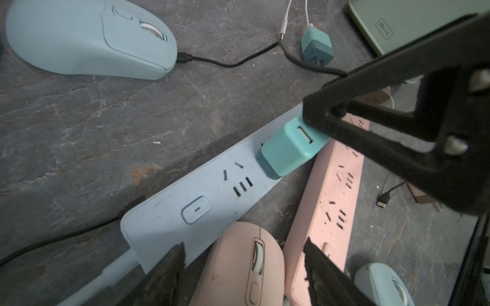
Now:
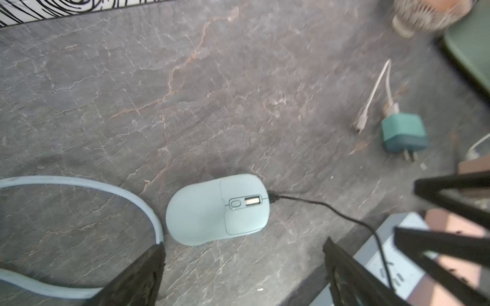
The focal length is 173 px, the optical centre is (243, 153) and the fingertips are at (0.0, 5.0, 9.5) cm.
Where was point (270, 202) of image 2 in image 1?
[179, 56]
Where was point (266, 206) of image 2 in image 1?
[172, 49]
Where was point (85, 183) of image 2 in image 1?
out of view
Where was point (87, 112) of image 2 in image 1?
out of view
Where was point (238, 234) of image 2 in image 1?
[124, 55]
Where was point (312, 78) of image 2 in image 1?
out of view
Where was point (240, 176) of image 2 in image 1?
[140, 7]
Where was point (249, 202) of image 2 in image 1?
[146, 25]
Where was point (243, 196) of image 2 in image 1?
[138, 17]
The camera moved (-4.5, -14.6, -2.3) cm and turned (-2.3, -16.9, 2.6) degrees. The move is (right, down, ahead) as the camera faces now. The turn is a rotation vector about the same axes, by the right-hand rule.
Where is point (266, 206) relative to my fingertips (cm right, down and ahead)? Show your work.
Match in image 1: (172, 49)
Lens distortion: small
Corrected for the turn = (172, 49) rotated by (2.3, 16.9, -2.6) degrees = (221, 50)
Disparity in y = 50 - 206 = -156 px
Pixels from centre = 50 - 153 = -103 px
Depth = (focal length * move down - pixels from centre * move ahead) / disparity = (173 * (-14.6) - (-103) * (-2.3)) / (-156) = (-2525.8 - 236.9) / (-156) = -2762.7 / (-156) = 17.7 cm
Right of the camera ~ 2.3 cm
Down from the camera ~ 5.1 cm
Offset = (right, down, depth) - fingertips = (2.3, 5.1, 17.7) - (0.0, 5.0, 9.5) = (2.3, 0.1, 8.2) cm
Would closing now pinch that exact spot? no
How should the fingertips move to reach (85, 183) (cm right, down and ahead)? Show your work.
Match in image 1: out of view, so can't triangulate
Depth ~ 17.1 cm
Right of the camera ~ -15.7 cm
Down from the camera ~ 2.7 cm
Offset = (right, down, depth) - fingertips = (-15.7, 2.7, 17.1) - (0.0, 5.0, 9.5) = (-15.7, -2.3, 7.6) cm
Would closing now pinch that exact spot? no
